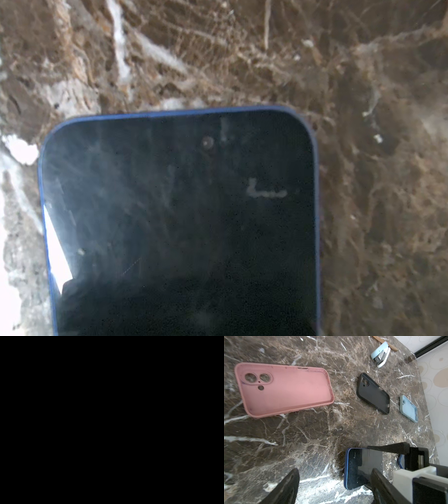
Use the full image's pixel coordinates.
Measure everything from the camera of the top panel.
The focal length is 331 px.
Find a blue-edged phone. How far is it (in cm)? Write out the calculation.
Pixel: (182, 241)
Edges: (53, 306), (317, 302)
Apparent span = √((317 - 53)² + (306 - 302)²) = 264 px
Real span ≈ 6.9 cm
Depth = focal length · real span / apparent span = 331 · 6.9 / 264 = 8.7 cm
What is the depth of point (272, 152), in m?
0.083
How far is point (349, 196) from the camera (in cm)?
11.5
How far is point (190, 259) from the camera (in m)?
0.085
